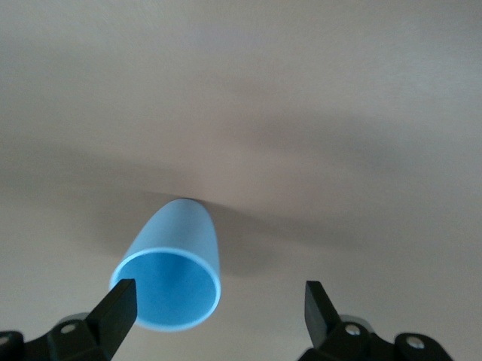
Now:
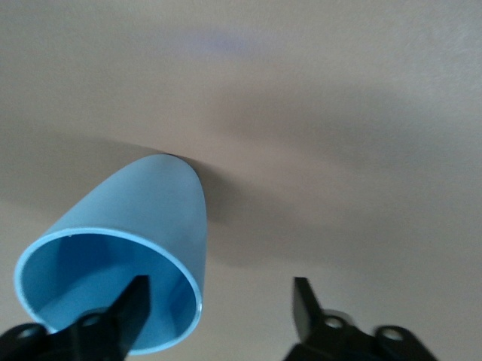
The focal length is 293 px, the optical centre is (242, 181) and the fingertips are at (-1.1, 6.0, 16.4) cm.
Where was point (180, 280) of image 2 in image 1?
[203, 279]
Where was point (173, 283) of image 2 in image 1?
[198, 282]
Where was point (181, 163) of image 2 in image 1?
[197, 203]
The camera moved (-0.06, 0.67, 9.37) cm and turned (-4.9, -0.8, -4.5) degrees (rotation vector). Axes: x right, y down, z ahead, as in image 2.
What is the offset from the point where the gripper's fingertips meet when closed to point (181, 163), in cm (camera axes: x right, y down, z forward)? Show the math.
Same point in image 1: (197, 203)
Lens distortion: small, but there's too little parallax to triangulate reliably
Estimated depth ≈ 20.1 cm
Right of the camera = (x − centre x) × depth ÷ focal length = (181 − 242) × 20.1 ÷ 293 = -4.2 cm
Down from the camera = (y − centre y) × depth ÷ focal length = (163 − 181) × 20.1 ÷ 293 = -1.2 cm
From the fingertips = (right, down, depth) − fingertips = (-4.2, -1.2, 20.1) − (-1.1, 6.0, 16.4) = (-3.1, -7.2, 3.7) cm
Between the fingers? no
